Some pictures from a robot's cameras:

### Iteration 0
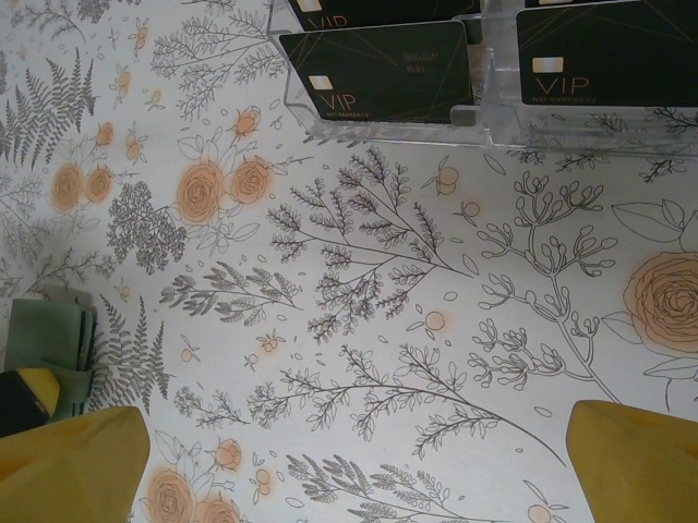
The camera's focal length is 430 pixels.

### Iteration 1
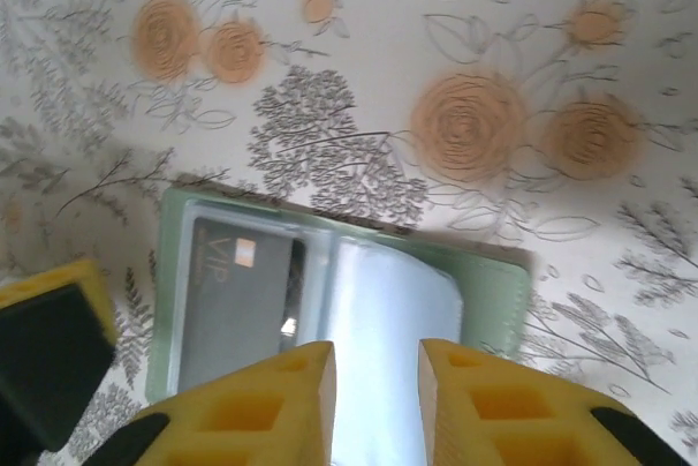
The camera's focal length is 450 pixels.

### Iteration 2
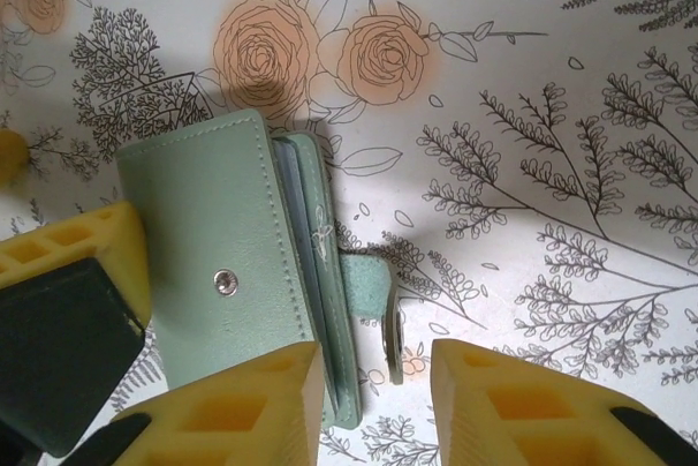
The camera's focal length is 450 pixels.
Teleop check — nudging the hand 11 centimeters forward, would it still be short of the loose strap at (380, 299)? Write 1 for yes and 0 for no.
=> 0
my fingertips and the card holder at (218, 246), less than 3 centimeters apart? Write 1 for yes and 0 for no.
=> 0
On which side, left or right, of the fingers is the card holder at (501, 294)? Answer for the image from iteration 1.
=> right
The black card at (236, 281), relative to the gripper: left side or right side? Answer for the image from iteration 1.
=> left
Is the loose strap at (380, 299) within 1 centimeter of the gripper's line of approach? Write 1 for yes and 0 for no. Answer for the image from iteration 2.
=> 0
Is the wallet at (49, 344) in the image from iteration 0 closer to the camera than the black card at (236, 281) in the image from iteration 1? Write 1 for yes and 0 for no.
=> 0
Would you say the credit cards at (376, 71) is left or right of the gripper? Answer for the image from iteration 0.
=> right
